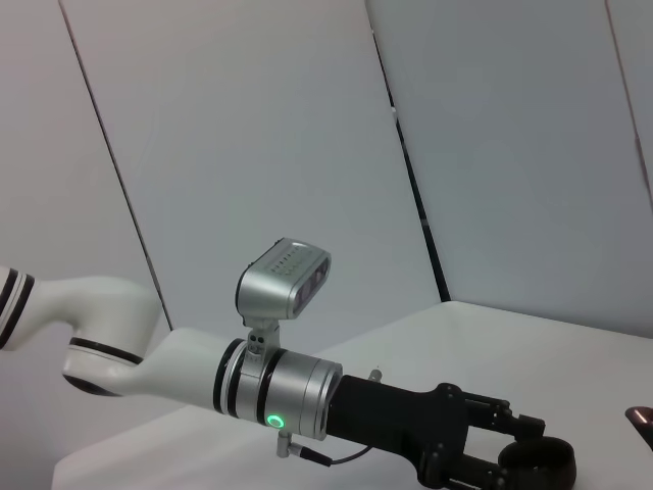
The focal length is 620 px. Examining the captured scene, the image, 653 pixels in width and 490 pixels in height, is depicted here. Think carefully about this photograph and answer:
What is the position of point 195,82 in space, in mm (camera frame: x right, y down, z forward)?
(-180, -215, 812)

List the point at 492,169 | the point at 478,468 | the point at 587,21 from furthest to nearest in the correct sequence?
the point at 492,169, the point at 587,21, the point at 478,468

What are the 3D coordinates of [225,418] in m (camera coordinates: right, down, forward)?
(-0.128, 0.204, 0.738)

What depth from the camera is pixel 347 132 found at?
900mm

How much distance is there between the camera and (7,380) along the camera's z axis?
2.437 ft

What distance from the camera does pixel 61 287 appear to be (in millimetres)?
488

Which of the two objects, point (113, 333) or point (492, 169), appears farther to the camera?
point (492, 169)

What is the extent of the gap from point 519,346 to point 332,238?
12.41 inches

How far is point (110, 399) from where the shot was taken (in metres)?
0.791

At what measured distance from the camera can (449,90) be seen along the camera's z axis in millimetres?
800

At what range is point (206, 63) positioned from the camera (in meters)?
0.816

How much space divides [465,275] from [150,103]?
50.0cm

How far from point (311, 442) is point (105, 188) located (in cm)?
41.1

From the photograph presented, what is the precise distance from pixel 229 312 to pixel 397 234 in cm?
28.1

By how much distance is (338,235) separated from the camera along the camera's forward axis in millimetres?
904

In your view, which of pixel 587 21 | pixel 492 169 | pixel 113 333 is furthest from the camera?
pixel 492 169

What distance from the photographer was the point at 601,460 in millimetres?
449

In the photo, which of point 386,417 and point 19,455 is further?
point 19,455

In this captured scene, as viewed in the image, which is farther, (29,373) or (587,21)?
(29,373)

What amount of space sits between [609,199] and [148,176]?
1.787 ft

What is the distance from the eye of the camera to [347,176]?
0.904 metres

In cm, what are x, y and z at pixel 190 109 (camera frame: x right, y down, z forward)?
(-18.7, -17.9, 81.1)

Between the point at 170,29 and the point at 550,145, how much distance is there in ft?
1.606
